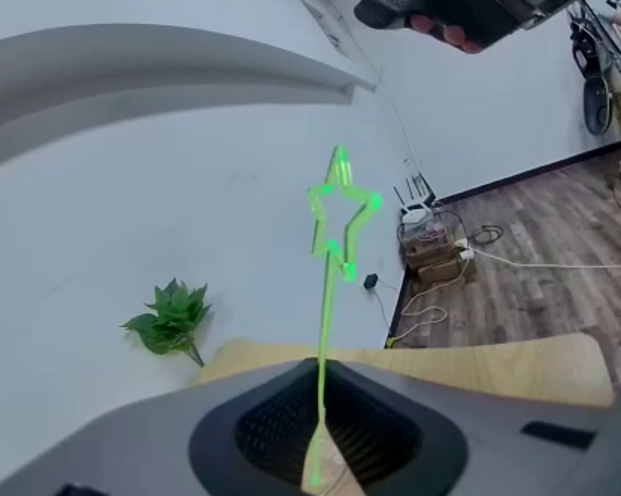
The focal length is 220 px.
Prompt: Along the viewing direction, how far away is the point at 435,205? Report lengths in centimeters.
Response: The depth is 161.7 cm.

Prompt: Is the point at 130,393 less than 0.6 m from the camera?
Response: yes

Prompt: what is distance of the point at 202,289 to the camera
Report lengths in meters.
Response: Roughly 0.475 m.

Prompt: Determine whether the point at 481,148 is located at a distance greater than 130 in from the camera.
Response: no

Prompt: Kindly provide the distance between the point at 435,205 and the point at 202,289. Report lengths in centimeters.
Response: Around 172.7 cm.

